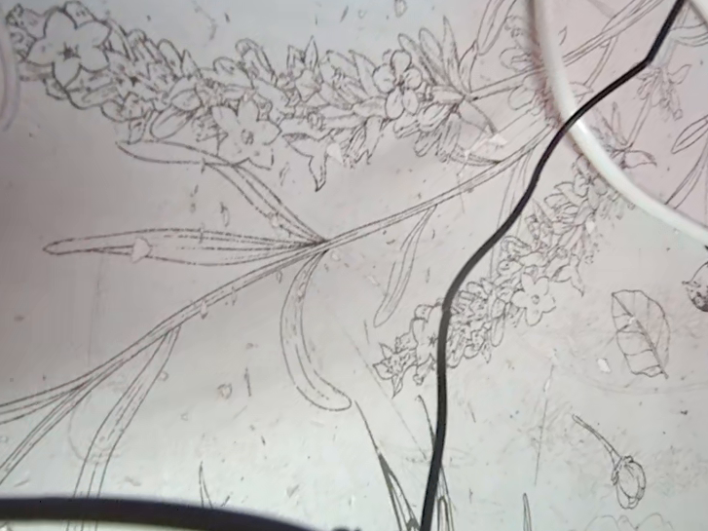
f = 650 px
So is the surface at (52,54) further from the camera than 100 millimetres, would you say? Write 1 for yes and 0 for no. 1
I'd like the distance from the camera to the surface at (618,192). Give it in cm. Approx. 28.0 centimetres.
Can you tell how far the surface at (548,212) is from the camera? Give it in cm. Approx. 26.7 centimetres.
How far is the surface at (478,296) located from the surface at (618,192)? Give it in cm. Approx. 8.5 centimetres.
